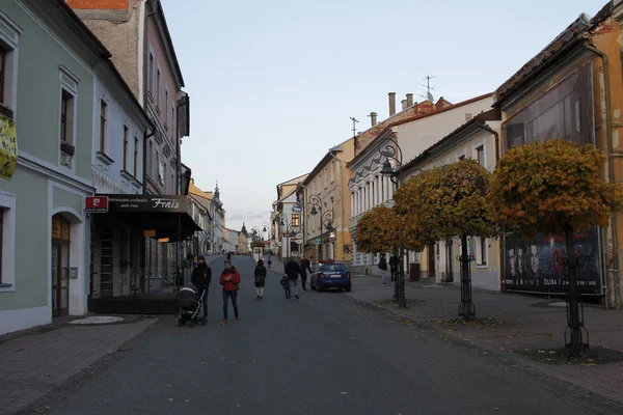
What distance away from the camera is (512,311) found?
17.2 metres

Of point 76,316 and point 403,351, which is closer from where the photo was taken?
point 403,351

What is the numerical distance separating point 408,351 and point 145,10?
2090 centimetres

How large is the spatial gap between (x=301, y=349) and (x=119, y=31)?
18977mm

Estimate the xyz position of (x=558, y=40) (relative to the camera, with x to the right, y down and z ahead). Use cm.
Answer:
(723, -488, 1836)

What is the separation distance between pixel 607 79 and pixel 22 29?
14.2 m

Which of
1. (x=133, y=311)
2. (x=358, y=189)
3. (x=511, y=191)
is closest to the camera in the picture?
(x=511, y=191)

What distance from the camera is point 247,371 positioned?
9.03m

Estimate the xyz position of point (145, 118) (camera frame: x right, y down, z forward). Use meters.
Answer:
(-6.64, -3.56, 25.11)

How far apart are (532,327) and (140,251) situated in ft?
57.3

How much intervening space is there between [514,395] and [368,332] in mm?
6965

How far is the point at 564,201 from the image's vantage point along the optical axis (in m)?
9.55

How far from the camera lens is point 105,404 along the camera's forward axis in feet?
23.2

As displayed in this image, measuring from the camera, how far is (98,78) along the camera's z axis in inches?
720

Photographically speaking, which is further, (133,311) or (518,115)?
(518,115)

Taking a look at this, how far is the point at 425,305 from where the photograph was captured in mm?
20719

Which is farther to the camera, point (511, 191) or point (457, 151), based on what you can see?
point (457, 151)

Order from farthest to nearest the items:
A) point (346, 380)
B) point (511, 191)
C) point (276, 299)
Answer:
1. point (276, 299)
2. point (511, 191)
3. point (346, 380)

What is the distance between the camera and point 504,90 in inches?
896

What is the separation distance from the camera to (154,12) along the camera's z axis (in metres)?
27.4

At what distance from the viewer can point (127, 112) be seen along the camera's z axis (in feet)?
74.1

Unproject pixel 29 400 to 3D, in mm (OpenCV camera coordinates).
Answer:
(-3164, 2173, 7031)

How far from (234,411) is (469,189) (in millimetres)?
9400
